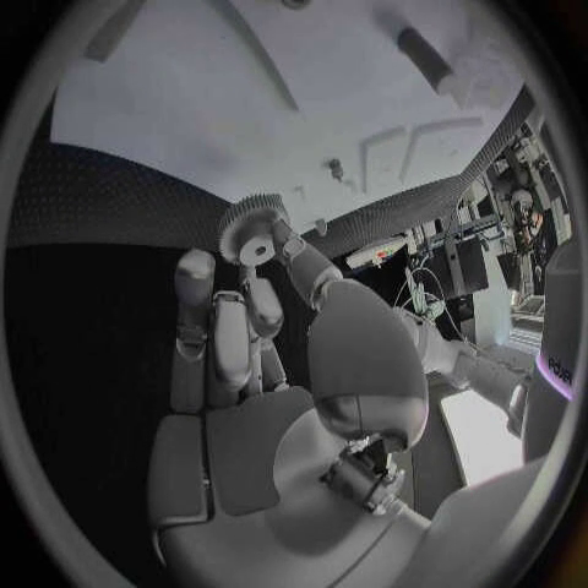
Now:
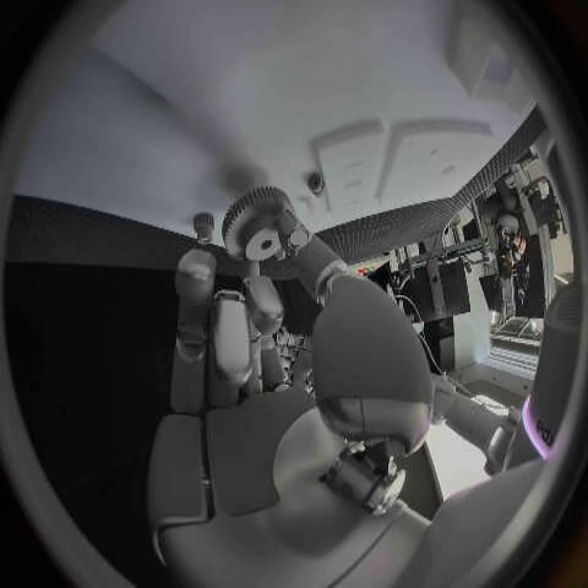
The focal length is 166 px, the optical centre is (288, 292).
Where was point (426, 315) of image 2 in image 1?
[447, 293]
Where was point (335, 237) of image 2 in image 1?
[364, 215]
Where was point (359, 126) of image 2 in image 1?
[392, 131]
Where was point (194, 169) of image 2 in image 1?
[283, 156]
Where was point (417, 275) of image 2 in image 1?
[435, 254]
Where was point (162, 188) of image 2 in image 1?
[254, 168]
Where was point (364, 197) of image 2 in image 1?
[391, 179]
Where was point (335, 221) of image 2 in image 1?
[367, 200]
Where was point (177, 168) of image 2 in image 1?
[271, 154]
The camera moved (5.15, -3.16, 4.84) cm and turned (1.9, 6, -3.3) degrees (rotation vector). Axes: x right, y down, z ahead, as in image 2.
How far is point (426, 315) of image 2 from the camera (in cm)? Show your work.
Match in image 1: (447, 293)
Lens distortion: too large to triangulate
Depth ≈ 88.7 cm
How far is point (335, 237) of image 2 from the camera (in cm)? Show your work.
Match in image 1: (364, 215)
Lens distortion: too large to triangulate
Depth ≈ 31.1 cm
